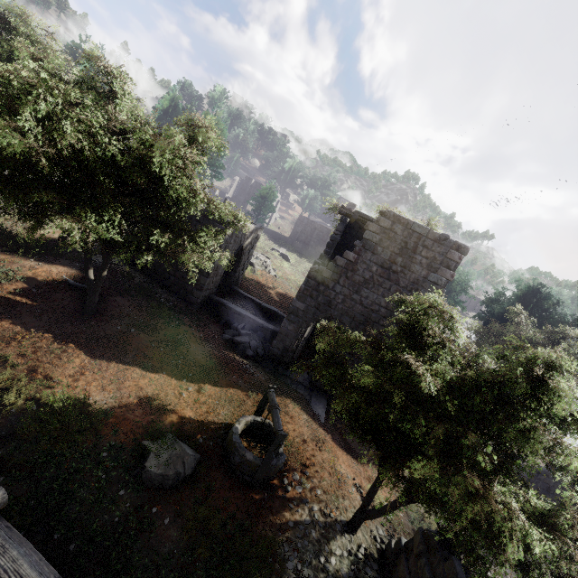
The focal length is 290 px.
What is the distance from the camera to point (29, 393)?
770 centimetres

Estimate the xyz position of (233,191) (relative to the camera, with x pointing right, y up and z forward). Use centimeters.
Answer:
(-1103, 1945, 5738)

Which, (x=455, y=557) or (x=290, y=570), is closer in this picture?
(x=455, y=557)

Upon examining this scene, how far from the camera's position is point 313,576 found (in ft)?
23.9

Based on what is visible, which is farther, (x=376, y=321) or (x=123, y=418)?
(x=376, y=321)

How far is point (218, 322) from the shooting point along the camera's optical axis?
16297 mm

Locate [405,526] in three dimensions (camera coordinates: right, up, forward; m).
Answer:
(4.44, -8.99, 10.96)

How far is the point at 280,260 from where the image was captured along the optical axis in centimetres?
3791

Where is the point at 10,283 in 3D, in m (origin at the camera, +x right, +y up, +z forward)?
(-10.58, 0.22, 10.98)

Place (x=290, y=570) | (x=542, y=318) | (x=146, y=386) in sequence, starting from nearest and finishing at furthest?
1. (x=290, y=570)
2. (x=146, y=386)
3. (x=542, y=318)

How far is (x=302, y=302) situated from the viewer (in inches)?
582

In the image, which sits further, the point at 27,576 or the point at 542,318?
the point at 542,318

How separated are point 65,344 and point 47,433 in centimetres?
314

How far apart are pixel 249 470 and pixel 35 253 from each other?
13.4m

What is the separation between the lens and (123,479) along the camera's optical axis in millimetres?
7211

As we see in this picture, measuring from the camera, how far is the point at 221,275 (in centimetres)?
1736

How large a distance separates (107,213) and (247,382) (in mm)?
8177

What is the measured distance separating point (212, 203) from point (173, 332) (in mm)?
6009

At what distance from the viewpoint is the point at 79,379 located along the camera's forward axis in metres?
8.63

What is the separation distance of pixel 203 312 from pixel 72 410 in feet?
29.7

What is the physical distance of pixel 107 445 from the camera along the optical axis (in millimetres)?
7625

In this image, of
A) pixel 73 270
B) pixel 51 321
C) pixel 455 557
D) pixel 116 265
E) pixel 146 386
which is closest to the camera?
pixel 455 557

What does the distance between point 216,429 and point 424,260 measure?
11.2 m
